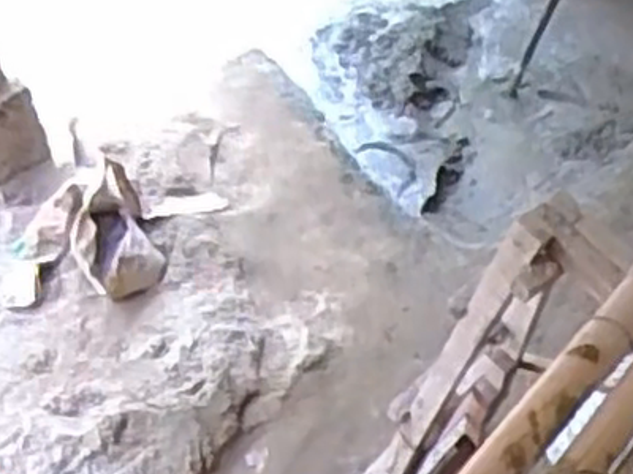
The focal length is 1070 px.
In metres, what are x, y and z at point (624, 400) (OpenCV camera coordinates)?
(0.452, 0.241, 1.533)

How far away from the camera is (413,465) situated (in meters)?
2.455

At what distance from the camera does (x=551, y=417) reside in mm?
1491

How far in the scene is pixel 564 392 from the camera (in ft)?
4.917

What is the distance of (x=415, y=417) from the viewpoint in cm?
235.3

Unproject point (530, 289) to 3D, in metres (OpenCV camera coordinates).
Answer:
(0.370, 0.093, 1.813)

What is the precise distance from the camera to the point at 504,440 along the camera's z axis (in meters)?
1.443

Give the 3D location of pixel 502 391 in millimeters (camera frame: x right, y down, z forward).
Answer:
(512, 426, 2888)

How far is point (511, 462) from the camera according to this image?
144.6 centimetres

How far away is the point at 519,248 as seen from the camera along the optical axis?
1757 millimetres

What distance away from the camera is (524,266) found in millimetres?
1784

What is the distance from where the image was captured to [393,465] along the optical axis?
8.149 feet
